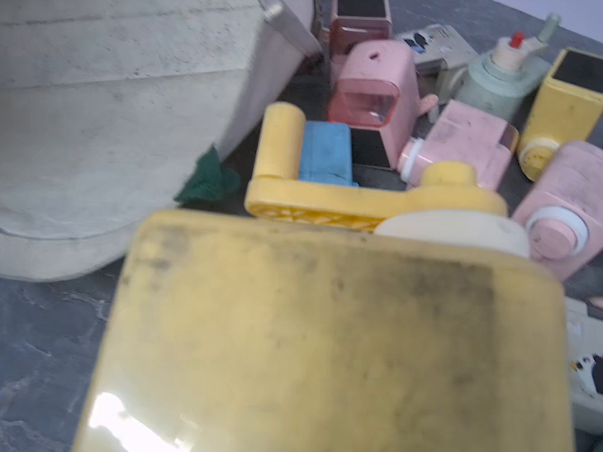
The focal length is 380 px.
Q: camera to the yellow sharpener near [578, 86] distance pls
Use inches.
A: I'd say 11.1 in.
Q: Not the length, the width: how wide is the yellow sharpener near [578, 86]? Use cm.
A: Around 4.7 cm, I'd say.
